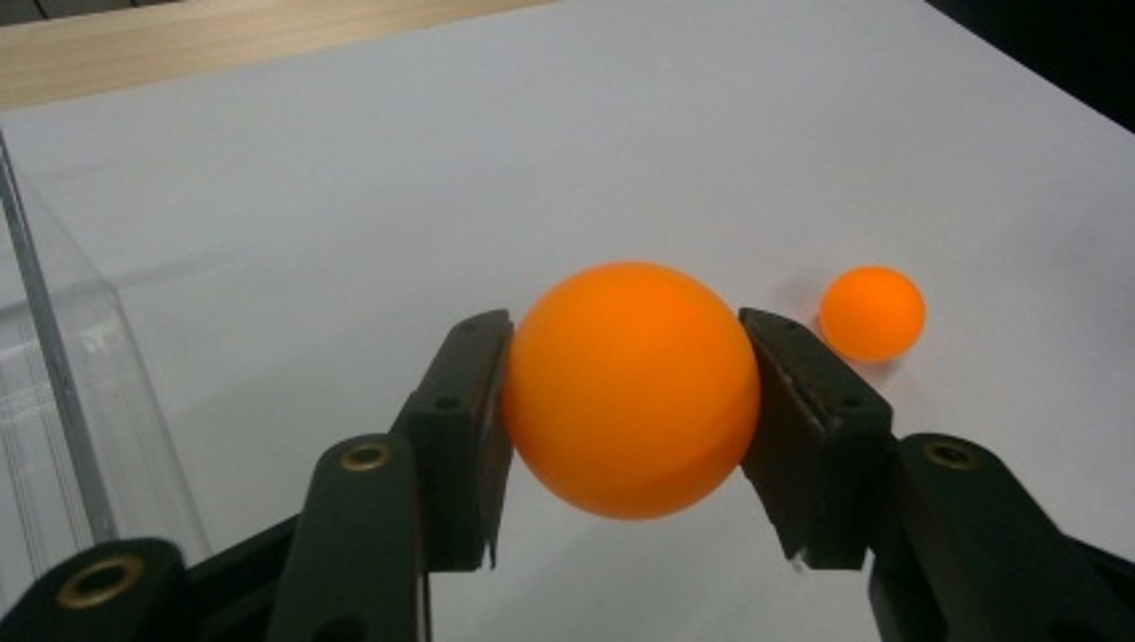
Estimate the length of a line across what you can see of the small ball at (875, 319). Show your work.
Actual size ≈ 3.9 cm
Endpoints: (844, 273), (899, 355)
Apparent size = √((899 - 844)² + (355 - 273)²) = 99 px
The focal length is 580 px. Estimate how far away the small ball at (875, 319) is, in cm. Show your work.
Distance from the camera = focal length × actual size / apparent size = 580 × 3.9 / 99 = 22.8 cm
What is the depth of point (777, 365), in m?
0.073
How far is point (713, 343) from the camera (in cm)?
7.2
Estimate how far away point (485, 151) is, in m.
0.285
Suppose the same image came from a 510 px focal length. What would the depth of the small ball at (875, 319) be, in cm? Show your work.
Distance from the camera = focal length × actual size / apparent size = 510 × 3.9 / 99 = 20.1 cm
